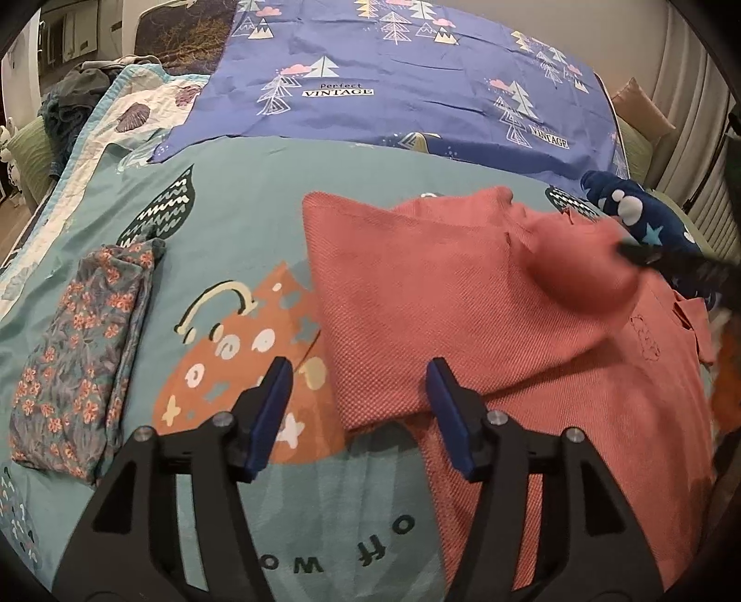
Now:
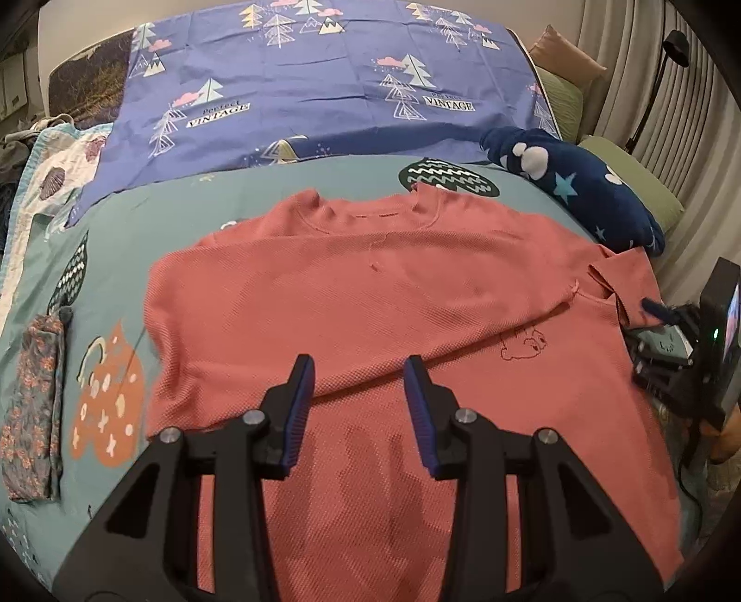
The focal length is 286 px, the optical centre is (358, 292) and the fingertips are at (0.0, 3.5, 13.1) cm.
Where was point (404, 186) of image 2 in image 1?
[556, 207]
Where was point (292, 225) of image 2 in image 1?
[500, 214]
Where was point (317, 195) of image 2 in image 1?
[510, 193]
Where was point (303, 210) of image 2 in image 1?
[504, 203]
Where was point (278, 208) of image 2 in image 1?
[483, 195]
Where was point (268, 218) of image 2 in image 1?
[472, 201]
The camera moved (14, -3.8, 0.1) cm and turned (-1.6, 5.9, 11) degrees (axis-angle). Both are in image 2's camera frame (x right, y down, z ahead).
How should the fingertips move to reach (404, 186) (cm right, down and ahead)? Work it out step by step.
Same point in image 1: (556, 207)
Lens distortion: too large to triangulate
Depth ≈ 30.4 cm
Right of the camera ≈ 5.2 cm
Down from the camera ≈ -11.9 cm
From the fingertips = (right, down, depth) - fingertips = (5.2, -11.9, 30.4) - (0.0, 3.5, 13.1) = (5.2, -15.4, 17.3) cm
Is that point where the fingertips would close? no
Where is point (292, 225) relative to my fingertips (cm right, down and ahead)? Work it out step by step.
Same point in image 1: (500, 214)
Lens distortion: too large to triangulate
Depth ≈ 22.9 cm
Right of the camera ≈ -5.4 cm
Down from the camera ≈ -5.6 cm
From the fingertips = (right, down, depth) - fingertips = (-5.4, -5.6, 22.9) - (0.0, 3.5, 13.1) = (-5.4, -9.1, 9.8) cm
Is that point where the fingertips would close? no
